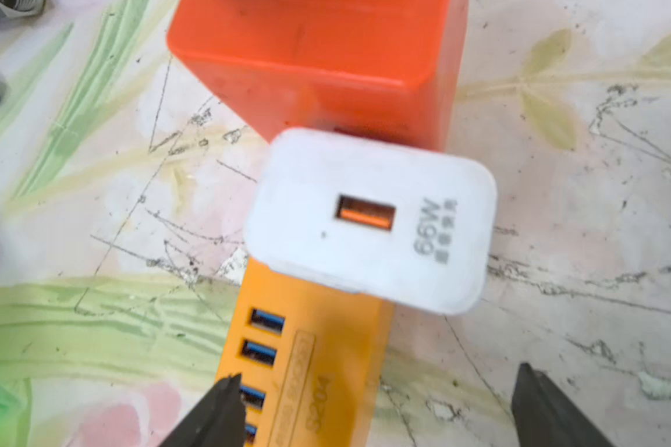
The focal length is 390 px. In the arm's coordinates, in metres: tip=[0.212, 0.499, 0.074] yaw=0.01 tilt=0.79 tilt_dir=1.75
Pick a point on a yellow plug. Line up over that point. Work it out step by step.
Yellow plug: pixel (309, 334)
Where the gripper would land: (402, 367)
Gap right in the image ≈ -0.021 m
Gap up in the image ≈ 0.012 m
Image right, in the arm's axes = (cos(yaw), sin(yaw)) = (cos(0.01), sin(0.01)) = (1.000, 0.010)
Image up, in the arm's axes = (-sin(yaw), cos(yaw)) = (-0.010, 1.000)
Move = gap right · image right + gap up · image up = -0.021 · (1.000, 0.010) + 0.012 · (-0.010, 1.000) = (-0.021, 0.012) m
Target = tip + move = (0.212, 0.499) + (-0.021, 0.012) = (0.191, 0.511) m
Length of the move = √((-0.021)² + 0.012²) = 0.024 m
Lined up to begin with (within 0.02 m)? 0.024 ≥ 0.02, so no
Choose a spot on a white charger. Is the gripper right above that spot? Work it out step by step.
White charger: pixel (372, 216)
Where the gripper would land: (402, 367)
Gap right in the image ≈ 0.002 m
Gap up in the image ≈ 0.036 m
Image right, in the arm's axes = (cos(yaw), sin(yaw)) = (cos(0.01), sin(0.01)) = (1.000, 0.010)
Image up, in the arm's axes = (-sin(yaw), cos(yaw)) = (-0.010, 1.000)
Move = gap right · image right + gap up · image up = 0.002 · (1.000, 0.010) + 0.036 · (-0.010, 1.000) = (0.002, 0.036) m
Target = tip + move = (0.212, 0.499) + (0.002, 0.036) = (0.214, 0.535) m
Length of the move = √(0.002² + 0.036²) = 0.036 m
Lined up (within 0.02 m)? 0.036 ≥ 0.02, so no
